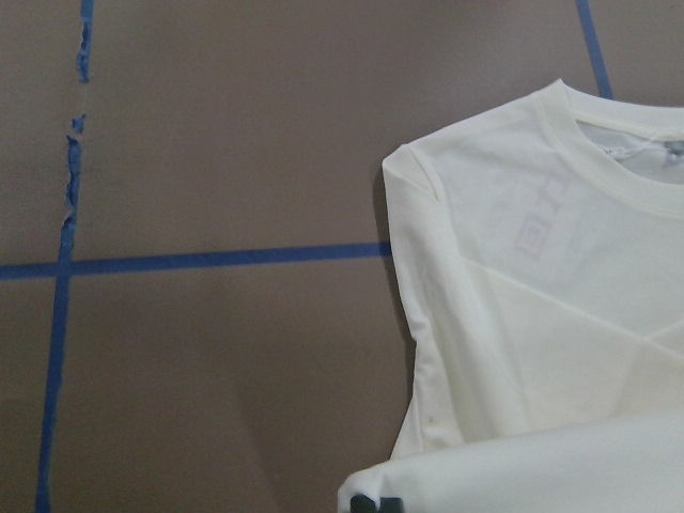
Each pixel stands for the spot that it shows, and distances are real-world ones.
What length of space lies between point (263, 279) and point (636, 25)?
356mm

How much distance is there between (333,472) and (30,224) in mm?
267

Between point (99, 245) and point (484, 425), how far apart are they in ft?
0.926

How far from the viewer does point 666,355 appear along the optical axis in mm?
320

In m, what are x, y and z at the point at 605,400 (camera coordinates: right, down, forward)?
(0.166, 0.089, 0.313)

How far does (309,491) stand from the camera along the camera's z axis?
0.988 feet

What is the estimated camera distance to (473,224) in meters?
0.344

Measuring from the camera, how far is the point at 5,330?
32.7 centimetres

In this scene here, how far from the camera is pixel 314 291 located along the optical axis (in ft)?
1.098

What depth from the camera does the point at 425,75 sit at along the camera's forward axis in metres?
0.381

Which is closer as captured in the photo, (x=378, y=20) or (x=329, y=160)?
(x=329, y=160)

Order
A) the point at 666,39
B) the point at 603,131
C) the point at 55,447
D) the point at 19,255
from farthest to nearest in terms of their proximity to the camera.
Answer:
1. the point at 666,39
2. the point at 603,131
3. the point at 19,255
4. the point at 55,447

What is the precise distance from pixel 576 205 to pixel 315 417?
229 mm

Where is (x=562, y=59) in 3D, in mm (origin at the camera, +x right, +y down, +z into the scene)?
(171, -156, 385)

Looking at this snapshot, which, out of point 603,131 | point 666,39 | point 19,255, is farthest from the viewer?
point 666,39

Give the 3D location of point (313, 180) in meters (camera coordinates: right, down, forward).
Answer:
(-0.021, -0.057, 0.357)

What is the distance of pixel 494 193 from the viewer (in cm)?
35.1

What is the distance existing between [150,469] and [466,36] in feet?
1.255

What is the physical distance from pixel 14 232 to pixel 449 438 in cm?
32.5

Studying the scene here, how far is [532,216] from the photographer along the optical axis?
1.135 ft

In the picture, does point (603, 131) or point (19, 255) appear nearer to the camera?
point (19, 255)

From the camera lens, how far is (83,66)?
0.382 metres

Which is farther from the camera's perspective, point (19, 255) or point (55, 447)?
point (19, 255)
